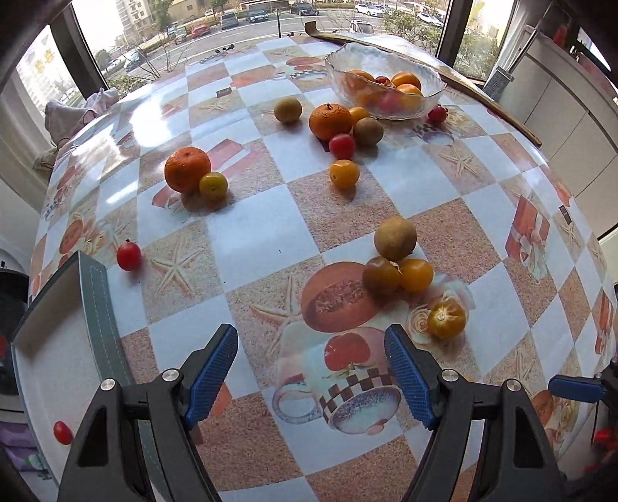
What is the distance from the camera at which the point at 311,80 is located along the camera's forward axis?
234mm

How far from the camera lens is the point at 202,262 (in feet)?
0.494

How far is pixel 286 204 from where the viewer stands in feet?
0.542

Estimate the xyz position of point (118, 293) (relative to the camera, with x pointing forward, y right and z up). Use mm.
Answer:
(143, -153, -24)

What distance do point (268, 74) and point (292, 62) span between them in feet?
0.171

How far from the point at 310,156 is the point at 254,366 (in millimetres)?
161

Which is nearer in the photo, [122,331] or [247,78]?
[122,331]

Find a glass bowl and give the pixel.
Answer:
[429, 75]

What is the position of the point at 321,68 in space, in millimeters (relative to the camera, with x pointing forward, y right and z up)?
(248, 14, 271)

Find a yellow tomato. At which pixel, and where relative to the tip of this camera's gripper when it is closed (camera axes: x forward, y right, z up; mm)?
(447, 319), offset (-15, 76, 4)

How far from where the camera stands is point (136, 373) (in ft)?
0.401

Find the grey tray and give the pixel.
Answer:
(96, 309)

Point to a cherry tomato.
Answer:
(63,432)

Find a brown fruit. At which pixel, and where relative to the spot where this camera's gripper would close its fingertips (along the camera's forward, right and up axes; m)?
(395,238), offset (-0.001, 0.048, 0.049)

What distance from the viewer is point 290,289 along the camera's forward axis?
0.470 feet

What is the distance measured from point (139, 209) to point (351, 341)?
205mm

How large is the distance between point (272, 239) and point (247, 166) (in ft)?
0.245

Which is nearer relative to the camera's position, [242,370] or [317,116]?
[242,370]

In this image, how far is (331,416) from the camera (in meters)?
0.116

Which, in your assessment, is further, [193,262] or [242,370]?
[193,262]

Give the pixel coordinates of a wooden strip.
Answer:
(482, 92)

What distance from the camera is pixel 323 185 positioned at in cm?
17.0

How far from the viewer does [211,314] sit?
0.138m
